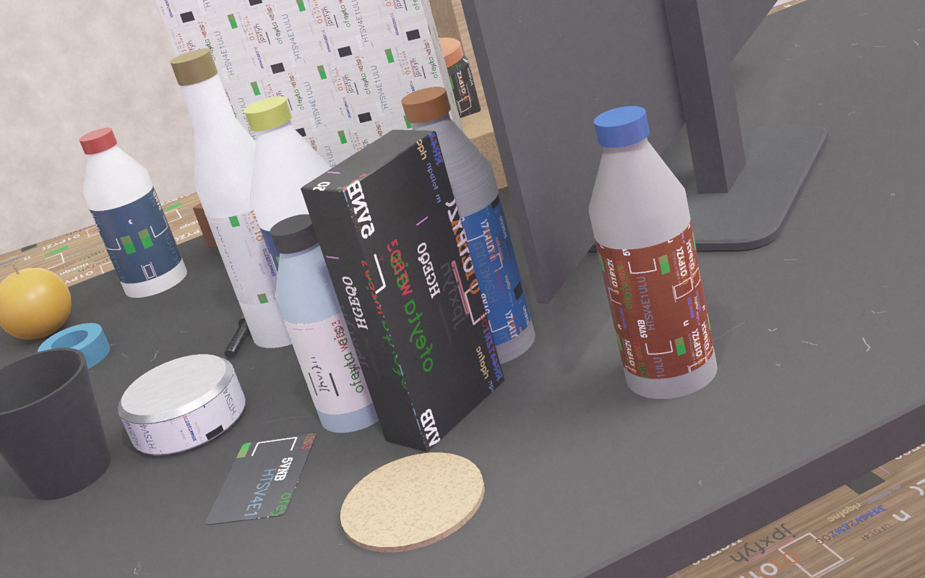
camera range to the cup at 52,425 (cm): 78
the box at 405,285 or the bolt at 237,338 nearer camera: box
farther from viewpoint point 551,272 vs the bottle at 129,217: bottle at 129,217
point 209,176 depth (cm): 87
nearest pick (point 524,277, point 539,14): point 539,14
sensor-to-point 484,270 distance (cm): 79
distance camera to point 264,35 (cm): 91
